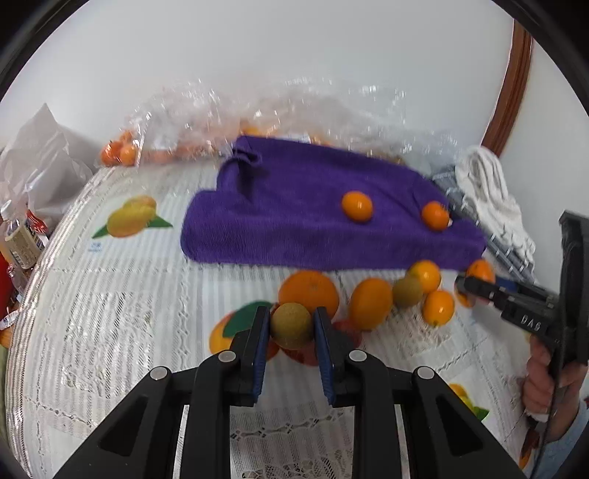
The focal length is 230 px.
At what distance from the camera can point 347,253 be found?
0.600ft

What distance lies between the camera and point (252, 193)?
23.9cm

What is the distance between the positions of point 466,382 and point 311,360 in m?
0.14

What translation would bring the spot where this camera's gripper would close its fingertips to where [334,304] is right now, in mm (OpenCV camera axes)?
(27, -4, 10)

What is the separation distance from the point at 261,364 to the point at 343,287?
11.4 cm

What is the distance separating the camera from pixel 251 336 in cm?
9.0

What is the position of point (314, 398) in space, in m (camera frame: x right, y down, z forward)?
(0.013, 0.085, 0.116)

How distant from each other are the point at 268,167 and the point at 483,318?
13.23 inches

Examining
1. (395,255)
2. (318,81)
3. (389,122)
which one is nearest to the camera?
(395,255)

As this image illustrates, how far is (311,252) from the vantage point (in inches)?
6.92

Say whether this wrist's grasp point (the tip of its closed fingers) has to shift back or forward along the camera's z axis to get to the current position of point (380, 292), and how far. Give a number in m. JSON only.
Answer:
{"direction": "forward", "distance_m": 0.020}

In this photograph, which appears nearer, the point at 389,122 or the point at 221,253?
the point at 221,253

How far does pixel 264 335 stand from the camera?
9.7 centimetres

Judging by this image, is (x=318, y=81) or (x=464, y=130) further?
(x=464, y=130)

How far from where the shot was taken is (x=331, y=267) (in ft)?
0.61

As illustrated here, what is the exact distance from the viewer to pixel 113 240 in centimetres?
16.1

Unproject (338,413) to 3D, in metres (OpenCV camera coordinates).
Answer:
(0.028, 0.095, 0.111)

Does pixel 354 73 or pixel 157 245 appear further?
pixel 354 73

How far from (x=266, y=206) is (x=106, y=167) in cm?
27.1

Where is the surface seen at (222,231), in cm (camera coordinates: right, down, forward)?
(-4.9, -1.7, 15.5)

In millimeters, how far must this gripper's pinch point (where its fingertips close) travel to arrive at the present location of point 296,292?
15

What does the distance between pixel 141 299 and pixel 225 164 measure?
0.15 metres

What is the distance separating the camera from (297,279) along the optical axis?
0.478ft

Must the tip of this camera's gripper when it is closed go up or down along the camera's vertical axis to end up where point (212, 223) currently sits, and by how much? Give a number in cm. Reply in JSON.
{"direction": "up", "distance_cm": 5.8}

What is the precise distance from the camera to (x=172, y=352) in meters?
0.12

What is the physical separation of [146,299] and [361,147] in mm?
373

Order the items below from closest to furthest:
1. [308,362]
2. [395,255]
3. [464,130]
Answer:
[308,362], [395,255], [464,130]
